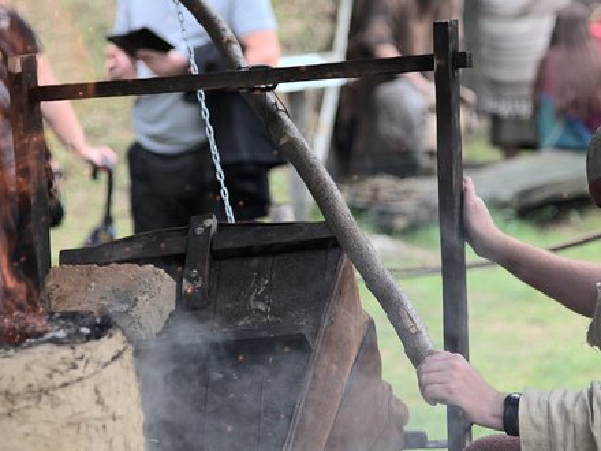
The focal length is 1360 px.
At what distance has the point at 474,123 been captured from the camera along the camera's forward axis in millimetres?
12116

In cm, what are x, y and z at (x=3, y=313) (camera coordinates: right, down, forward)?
(-62, 19, 286)

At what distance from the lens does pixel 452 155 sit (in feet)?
11.5

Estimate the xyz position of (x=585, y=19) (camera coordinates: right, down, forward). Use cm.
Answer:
(206, -149, 982)

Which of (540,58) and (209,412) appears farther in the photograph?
(540,58)

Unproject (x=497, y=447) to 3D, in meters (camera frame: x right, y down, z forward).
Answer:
(0.50, 0.56, 3.41)

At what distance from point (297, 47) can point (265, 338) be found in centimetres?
772

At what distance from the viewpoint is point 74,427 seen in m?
2.40

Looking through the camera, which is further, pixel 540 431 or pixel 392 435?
pixel 392 435

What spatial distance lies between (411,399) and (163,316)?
8.04 ft

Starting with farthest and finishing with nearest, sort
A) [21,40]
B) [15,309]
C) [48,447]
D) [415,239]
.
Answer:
1. [415,239]
2. [21,40]
3. [15,309]
4. [48,447]

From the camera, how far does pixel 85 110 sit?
10.6m

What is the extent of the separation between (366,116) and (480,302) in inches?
124

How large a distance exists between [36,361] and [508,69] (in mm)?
8445

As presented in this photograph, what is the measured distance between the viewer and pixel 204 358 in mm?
3386

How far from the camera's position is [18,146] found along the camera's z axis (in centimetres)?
395

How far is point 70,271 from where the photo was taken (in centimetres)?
341

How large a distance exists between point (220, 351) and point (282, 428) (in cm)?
30

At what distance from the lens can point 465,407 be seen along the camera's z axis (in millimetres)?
2981

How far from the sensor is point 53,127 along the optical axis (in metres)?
5.30

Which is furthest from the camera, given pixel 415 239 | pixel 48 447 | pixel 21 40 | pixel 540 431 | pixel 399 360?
pixel 415 239

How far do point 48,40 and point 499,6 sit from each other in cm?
365

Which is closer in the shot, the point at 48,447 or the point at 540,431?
the point at 48,447
